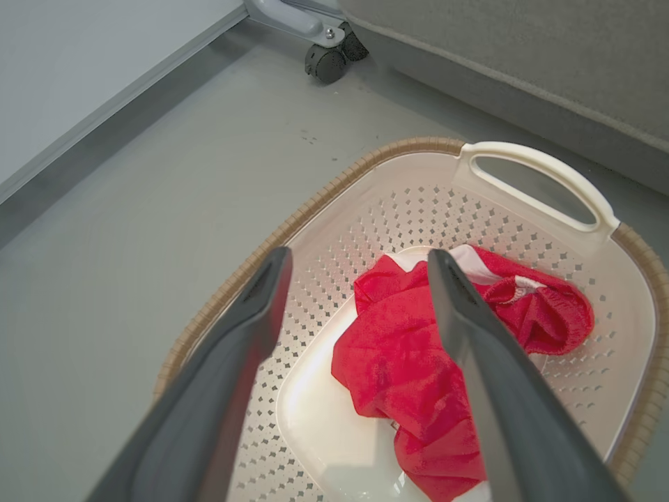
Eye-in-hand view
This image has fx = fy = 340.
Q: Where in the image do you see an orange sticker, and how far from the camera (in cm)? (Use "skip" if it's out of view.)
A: skip
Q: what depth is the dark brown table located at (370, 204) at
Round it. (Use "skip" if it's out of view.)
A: skip
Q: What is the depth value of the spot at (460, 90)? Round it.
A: about 39cm
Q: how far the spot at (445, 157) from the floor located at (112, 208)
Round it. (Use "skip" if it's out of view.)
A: about 48cm
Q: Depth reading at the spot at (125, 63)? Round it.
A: about 49cm
